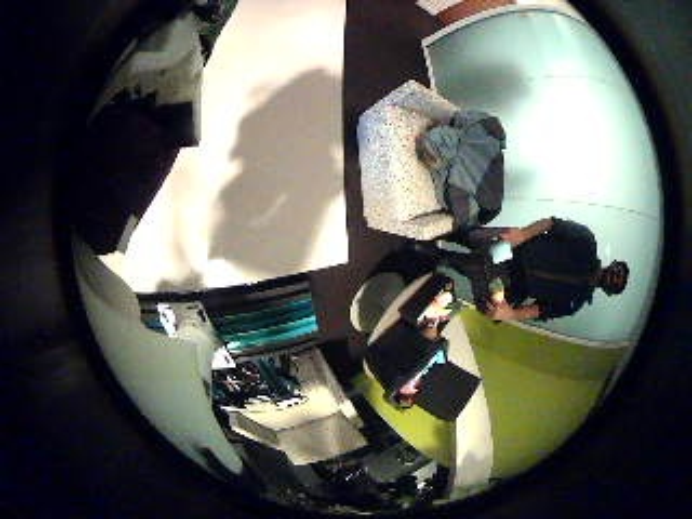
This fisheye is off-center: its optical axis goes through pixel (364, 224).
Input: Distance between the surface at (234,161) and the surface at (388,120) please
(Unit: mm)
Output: 770mm
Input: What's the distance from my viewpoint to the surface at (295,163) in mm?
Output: 252mm
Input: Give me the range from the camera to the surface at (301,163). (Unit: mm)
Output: 258mm
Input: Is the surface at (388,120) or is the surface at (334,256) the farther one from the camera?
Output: the surface at (388,120)
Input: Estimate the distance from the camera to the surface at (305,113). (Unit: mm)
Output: 249mm
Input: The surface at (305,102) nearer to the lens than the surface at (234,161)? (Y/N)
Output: N
